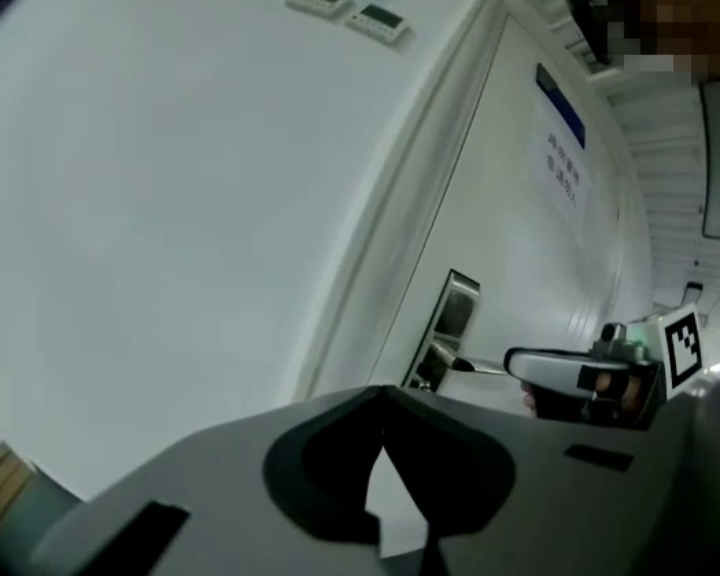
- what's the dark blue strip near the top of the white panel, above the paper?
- a blue sign plate
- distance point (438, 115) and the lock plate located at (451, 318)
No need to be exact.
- About 308mm.
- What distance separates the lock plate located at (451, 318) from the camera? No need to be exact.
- Its depth is about 304mm.
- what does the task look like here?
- Using a hand-held gripper to work a door handle, probably to open or close the door.
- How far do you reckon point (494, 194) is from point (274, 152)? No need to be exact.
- That's roughly 349mm.
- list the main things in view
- white door, door handle and lock, paper notice, blue sign, wall controllers, gripper with black-and-white marker
